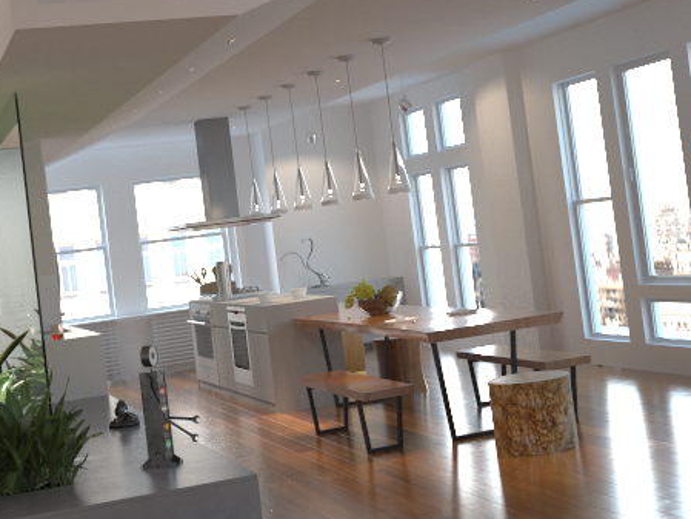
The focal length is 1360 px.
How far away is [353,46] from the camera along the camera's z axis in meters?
8.84

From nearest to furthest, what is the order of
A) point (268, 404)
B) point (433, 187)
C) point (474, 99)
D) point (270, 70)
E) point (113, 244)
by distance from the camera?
point (270, 70), point (268, 404), point (474, 99), point (433, 187), point (113, 244)

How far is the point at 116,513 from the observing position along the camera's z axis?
5.75m

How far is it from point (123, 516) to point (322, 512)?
1324 mm

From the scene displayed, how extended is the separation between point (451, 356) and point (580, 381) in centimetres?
299

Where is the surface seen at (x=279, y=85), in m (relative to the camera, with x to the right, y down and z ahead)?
(-0.52, -1.36, 10.64)

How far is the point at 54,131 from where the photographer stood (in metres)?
9.47

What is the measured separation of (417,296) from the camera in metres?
14.8

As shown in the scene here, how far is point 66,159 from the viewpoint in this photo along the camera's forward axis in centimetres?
1410

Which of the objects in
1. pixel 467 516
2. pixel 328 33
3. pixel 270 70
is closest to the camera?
pixel 467 516

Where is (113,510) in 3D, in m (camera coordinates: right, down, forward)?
(-0.95, 1.03, 5.75)

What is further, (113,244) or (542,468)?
(113,244)

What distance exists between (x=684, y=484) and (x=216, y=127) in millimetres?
7395

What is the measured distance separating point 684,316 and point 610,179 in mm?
1258

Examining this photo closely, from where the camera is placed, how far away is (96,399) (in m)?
9.82

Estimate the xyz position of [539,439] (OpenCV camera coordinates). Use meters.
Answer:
(1.06, 0.98, 7.53)

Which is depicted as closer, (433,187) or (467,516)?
(467,516)

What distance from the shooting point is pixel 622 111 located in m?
10.3

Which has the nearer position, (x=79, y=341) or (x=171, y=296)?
(x=79, y=341)

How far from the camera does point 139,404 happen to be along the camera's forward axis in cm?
1255

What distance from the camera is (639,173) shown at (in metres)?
10.3

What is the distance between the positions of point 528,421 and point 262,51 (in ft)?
9.36

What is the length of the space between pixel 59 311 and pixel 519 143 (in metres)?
4.38
